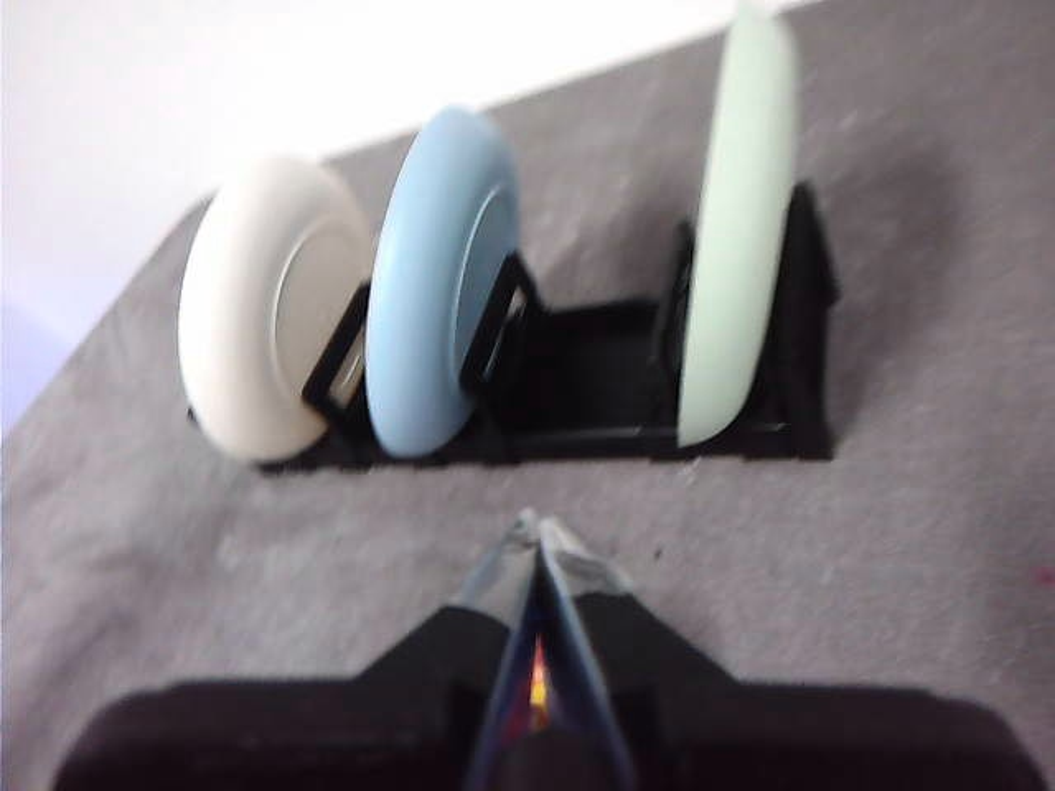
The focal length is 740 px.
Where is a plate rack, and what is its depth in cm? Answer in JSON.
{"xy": [576, 406], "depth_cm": 45.5}
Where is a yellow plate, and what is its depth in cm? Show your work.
Pixel: (262, 328)
Opposite edges: (226, 453), (307, 163)
Span in the image = sqrt((307 - 226)^2 + (453 - 163)^2) = 301 px
True span: about 18.1 cm
Distance = focal length * true span / span in the image = 740 * 18.1 / 301 = 44.5 cm
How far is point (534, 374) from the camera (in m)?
0.48
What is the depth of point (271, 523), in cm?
52.2
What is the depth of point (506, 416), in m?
0.45
